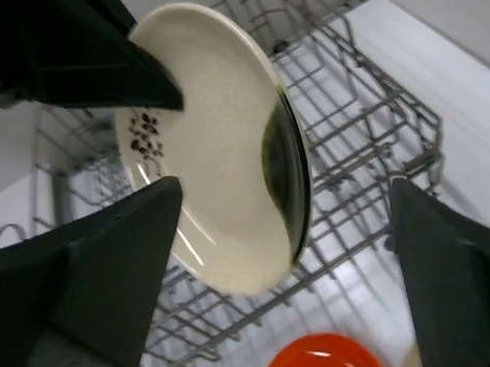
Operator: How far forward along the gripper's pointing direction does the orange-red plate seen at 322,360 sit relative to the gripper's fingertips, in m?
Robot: That'd be 0.019 m.
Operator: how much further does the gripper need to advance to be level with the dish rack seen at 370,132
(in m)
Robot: About 0.293 m, forward only.
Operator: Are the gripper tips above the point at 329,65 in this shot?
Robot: No.
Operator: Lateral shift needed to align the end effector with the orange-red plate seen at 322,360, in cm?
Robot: Estimate: 3.1 cm right.
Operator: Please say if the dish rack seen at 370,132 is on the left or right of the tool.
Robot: That's right.
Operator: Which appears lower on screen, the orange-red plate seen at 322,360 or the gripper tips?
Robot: In the photo, the orange-red plate seen at 322,360 appears lower than the gripper tips.
